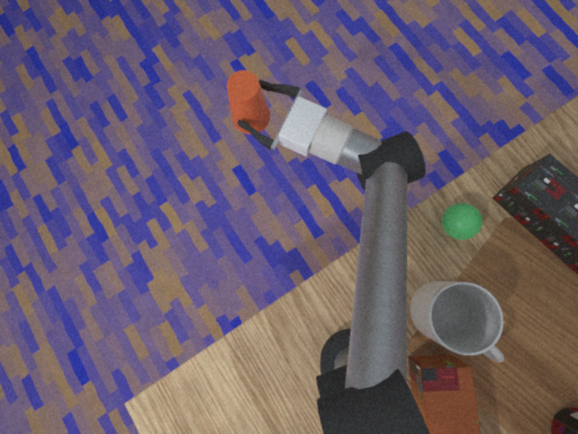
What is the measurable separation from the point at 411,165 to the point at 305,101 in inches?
7.21

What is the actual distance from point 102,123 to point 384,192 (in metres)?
1.429

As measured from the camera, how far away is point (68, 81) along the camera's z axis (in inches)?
61.34

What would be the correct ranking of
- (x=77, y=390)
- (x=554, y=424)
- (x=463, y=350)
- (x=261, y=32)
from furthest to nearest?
(x=261, y=32) > (x=77, y=390) > (x=554, y=424) > (x=463, y=350)

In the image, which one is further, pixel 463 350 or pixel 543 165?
pixel 543 165

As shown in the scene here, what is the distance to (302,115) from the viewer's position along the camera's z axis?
21.11 inches

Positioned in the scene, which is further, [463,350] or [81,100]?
[81,100]

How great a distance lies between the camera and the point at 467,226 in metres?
0.523

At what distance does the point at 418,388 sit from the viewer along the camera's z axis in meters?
0.497

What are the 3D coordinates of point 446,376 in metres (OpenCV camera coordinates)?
(0.209, 0.211, 0.472)

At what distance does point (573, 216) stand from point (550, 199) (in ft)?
0.119

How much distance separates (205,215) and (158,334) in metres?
0.477

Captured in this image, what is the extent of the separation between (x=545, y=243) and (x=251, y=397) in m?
0.518

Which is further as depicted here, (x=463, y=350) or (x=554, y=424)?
(x=554, y=424)

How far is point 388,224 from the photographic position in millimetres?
438

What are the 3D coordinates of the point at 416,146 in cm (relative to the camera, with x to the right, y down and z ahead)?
(18.2, -10.1, 50.7)

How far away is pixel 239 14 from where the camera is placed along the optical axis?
152.8 centimetres

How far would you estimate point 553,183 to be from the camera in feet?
1.644

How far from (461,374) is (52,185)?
161.5 cm

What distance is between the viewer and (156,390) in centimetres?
58.2

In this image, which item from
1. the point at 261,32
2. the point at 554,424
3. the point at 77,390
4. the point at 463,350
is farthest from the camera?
the point at 261,32

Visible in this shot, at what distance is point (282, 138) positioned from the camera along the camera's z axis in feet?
1.769

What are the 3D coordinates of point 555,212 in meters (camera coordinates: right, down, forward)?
(0.371, -0.007, 0.495)
